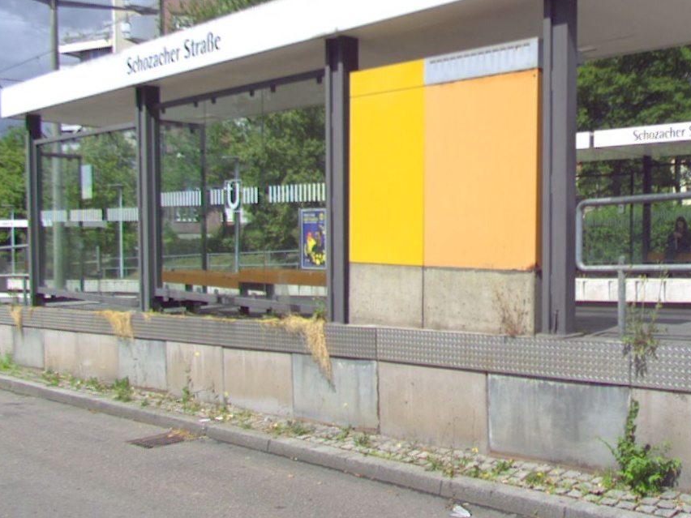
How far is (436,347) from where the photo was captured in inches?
239

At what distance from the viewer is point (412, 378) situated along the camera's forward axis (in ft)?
20.6

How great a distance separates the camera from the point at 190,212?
399 inches

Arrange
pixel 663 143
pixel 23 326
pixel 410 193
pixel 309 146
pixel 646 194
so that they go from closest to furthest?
pixel 646 194
pixel 410 193
pixel 23 326
pixel 663 143
pixel 309 146

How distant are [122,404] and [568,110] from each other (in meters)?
5.93

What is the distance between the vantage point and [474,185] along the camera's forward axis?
574cm

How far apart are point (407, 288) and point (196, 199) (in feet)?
11.6

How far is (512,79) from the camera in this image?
549cm

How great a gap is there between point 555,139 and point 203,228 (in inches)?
235

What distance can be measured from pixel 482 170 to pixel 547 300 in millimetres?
1054

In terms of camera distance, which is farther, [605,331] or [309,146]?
[309,146]

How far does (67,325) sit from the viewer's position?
37.5ft

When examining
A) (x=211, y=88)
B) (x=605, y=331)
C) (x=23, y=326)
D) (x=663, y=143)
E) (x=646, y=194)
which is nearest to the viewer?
(x=646, y=194)

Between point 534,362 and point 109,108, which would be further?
point 109,108

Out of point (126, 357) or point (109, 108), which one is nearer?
point (126, 357)

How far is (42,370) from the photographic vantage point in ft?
40.1

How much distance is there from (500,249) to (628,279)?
3.36 ft

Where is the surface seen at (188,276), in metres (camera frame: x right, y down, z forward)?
(-1.68, 0.19, 9.37)

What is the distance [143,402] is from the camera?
8.98 m

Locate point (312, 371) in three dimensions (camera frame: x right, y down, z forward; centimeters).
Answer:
(-27, 96, 726)

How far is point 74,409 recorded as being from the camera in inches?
377

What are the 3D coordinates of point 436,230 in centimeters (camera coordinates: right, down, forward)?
(70, -21, 611)

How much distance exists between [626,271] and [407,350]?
6.71 feet
